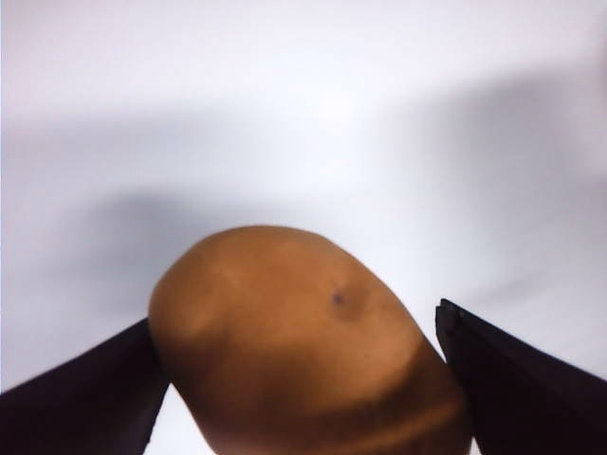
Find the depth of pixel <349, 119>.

About 31 centimetres

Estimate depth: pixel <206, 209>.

About 27 centimetres

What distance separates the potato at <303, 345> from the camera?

About 9 centimetres

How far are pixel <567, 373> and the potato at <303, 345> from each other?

About 5 centimetres

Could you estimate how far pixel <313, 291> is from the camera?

About 10 centimetres

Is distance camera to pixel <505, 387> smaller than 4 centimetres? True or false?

False

